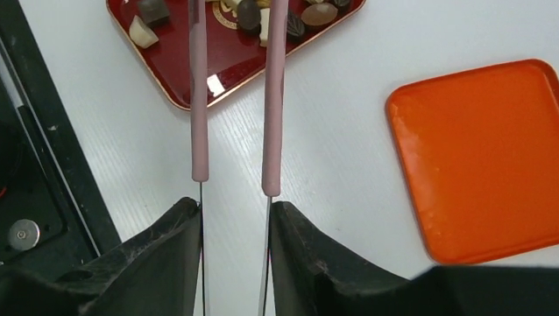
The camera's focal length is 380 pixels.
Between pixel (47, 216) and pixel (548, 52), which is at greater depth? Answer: pixel (548, 52)
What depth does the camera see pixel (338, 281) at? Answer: 7.0cm
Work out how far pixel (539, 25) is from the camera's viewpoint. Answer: 44.3cm
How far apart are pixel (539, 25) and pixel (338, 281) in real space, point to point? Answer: 49.2cm
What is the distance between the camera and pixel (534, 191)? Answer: 40.4cm
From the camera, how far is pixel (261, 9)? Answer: 39.3cm
